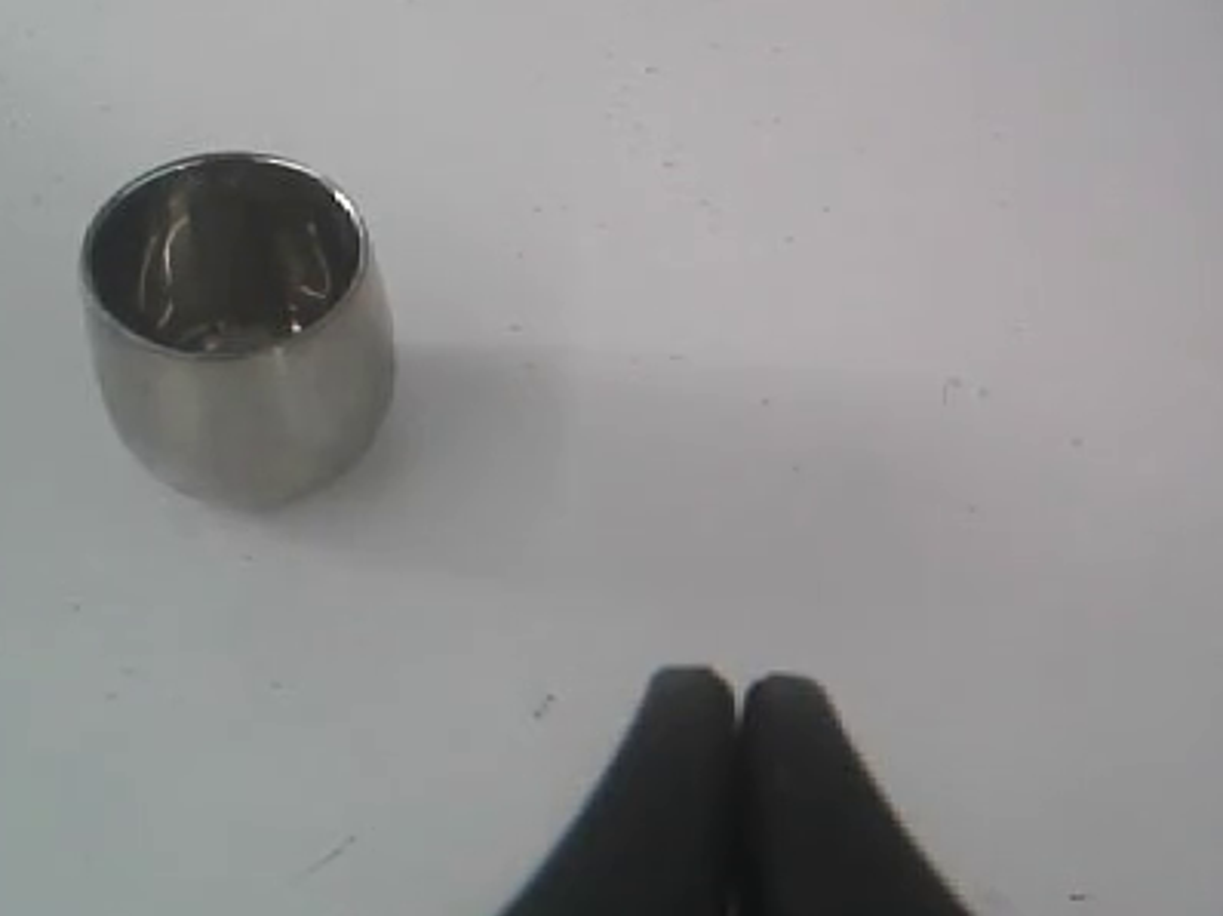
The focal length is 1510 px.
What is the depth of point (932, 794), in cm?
39.0
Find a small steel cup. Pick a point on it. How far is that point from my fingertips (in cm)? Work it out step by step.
Where the fingertips would meet: at (732, 797), depth ≈ 12.0 cm
Small steel cup: at (222, 425), depth ≈ 37.3 cm
Ahead = object depth - fingertip depth = 37.3 - 12.0 = 25.3 cm
Right of the fingertips ≈ -12.6 cm
Down from the fingertips ≈ -2.4 cm
Straight-line distance = √(ahead² + right² + down²) = √(25.3² + (-12.6)² + (-2.4)²) = 28.4 cm
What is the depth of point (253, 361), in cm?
35.9
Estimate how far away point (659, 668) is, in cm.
40.3
